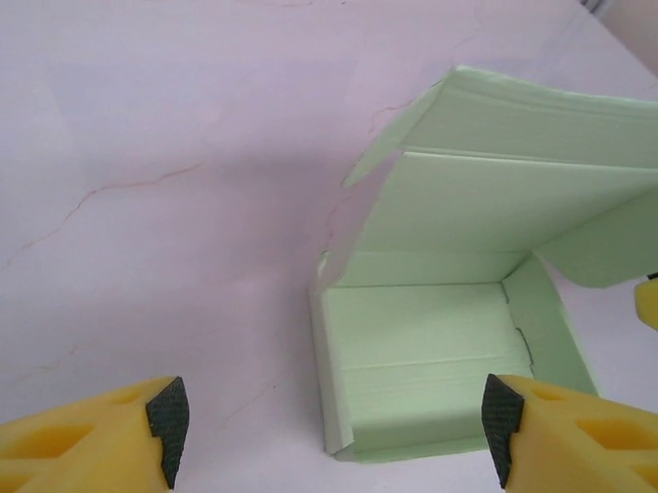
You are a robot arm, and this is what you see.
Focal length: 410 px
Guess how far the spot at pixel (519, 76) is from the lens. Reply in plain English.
The distance between the lens and the spot at pixel (519, 76) is 18.6in.
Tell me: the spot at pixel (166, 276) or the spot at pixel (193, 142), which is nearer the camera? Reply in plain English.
Comparing the spot at pixel (166, 276) with the spot at pixel (193, 142), the nearer to the camera is the spot at pixel (166, 276).
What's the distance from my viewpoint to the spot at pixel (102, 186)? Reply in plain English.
Measured from the camera, the spot at pixel (102, 186) is 10.4in away.
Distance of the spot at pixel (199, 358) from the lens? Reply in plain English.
In this image, the depth of the spot at pixel (199, 358) is roughly 8.8in.
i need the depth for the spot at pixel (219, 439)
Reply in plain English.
Seen from the camera, the spot at pixel (219, 439) lies at a depth of 8.0in.
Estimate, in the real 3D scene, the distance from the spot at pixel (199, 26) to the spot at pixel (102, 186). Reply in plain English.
The spot at pixel (199, 26) and the spot at pixel (102, 186) sit about 8.0in from each other.
